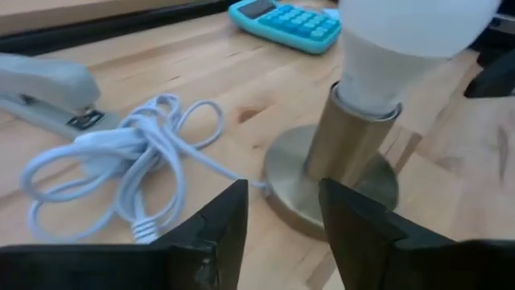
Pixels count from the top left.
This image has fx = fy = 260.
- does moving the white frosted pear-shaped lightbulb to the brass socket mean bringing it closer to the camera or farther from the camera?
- Farther
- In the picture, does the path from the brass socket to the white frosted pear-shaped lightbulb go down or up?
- Up
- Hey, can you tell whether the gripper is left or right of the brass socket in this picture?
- Left
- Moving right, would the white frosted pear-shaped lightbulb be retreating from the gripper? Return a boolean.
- True
